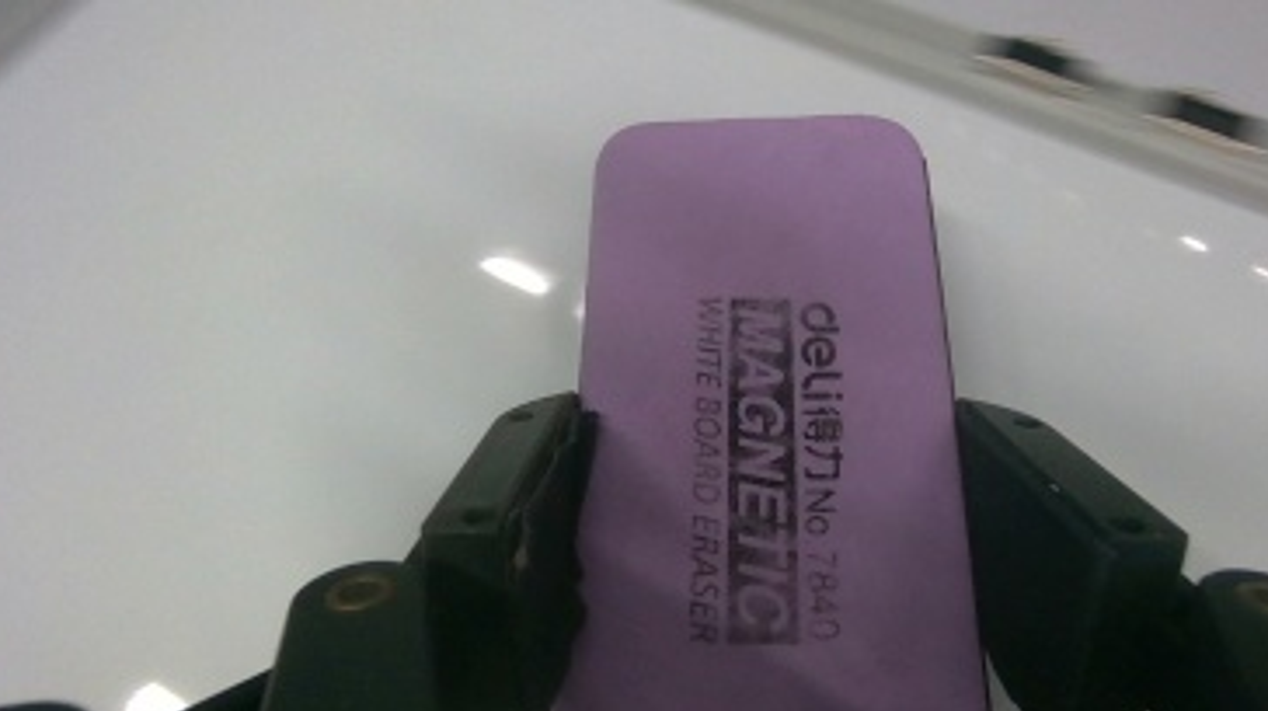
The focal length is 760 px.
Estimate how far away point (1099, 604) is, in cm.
6.6
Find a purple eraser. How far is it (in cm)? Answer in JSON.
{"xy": [775, 702], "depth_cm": 7.9}
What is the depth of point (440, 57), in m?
0.164
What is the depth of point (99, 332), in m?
0.146
